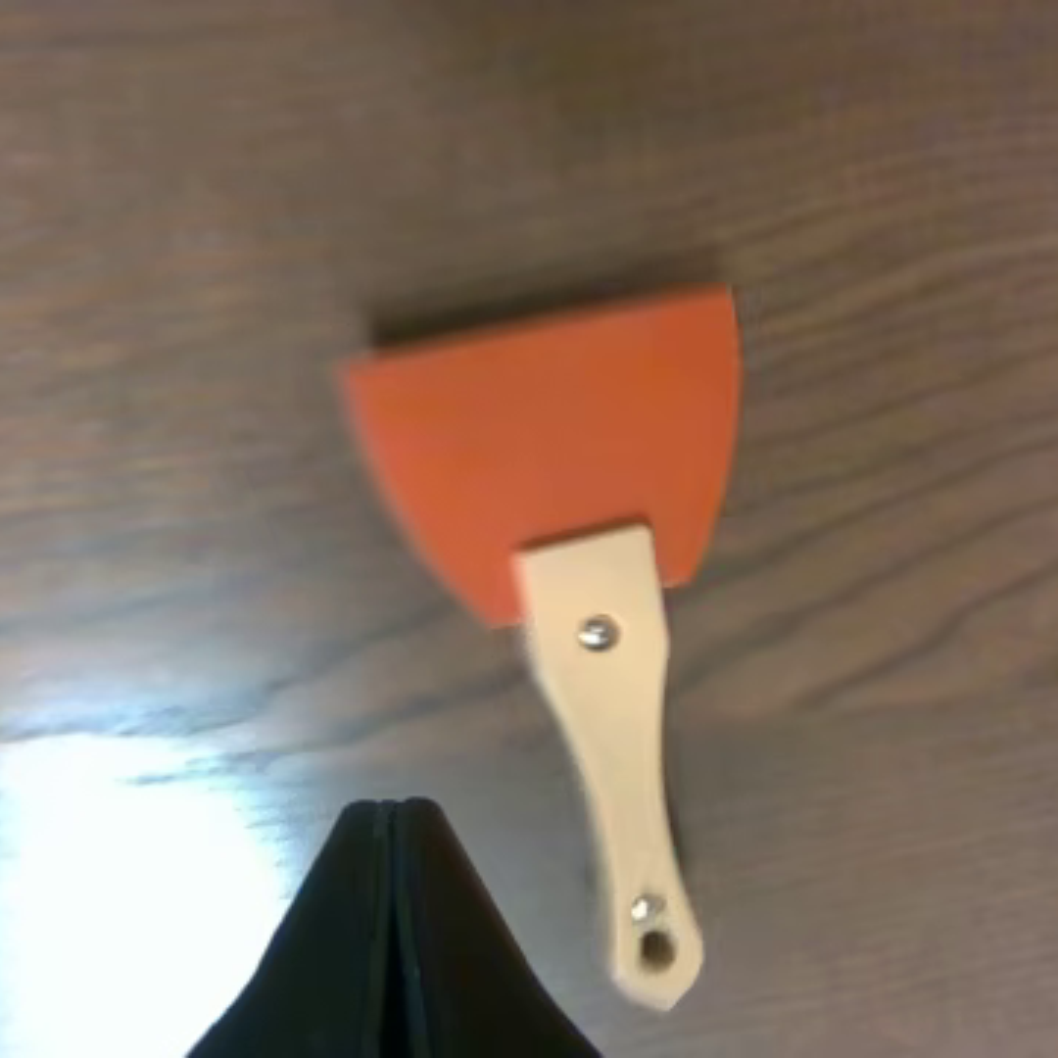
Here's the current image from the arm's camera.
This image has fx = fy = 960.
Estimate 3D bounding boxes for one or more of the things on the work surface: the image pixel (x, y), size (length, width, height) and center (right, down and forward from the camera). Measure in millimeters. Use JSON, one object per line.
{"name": "orange scraper", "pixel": [556, 474], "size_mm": [194, 90, 27], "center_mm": [8, 43, 250]}

